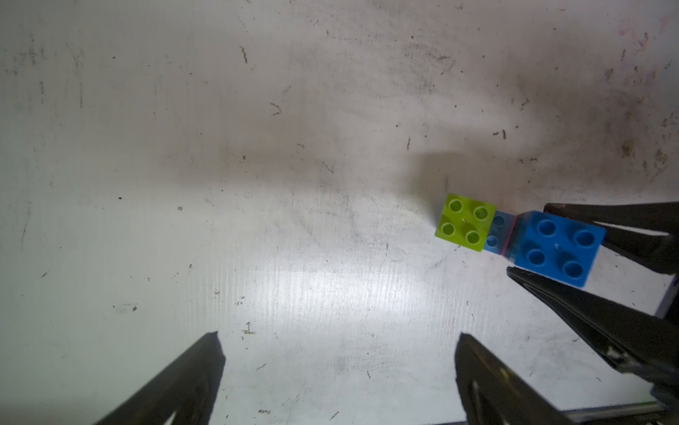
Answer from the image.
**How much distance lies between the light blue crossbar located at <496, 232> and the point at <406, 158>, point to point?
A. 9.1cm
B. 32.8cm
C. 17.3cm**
A

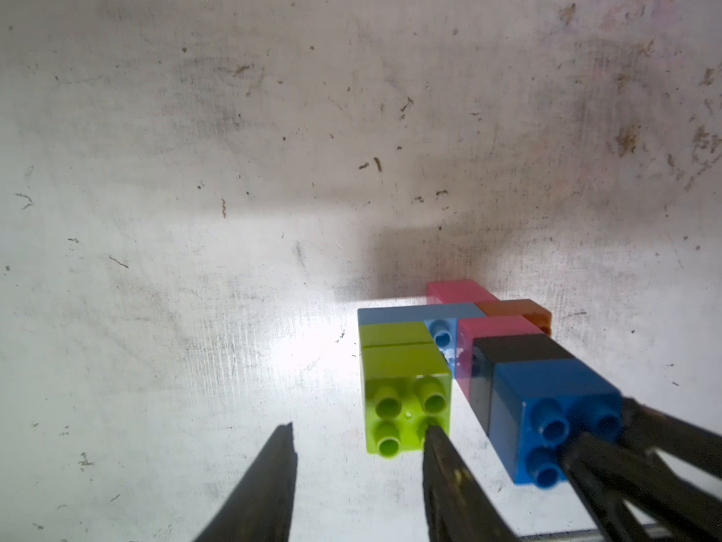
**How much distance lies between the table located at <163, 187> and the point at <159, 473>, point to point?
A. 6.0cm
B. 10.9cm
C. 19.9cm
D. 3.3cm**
C

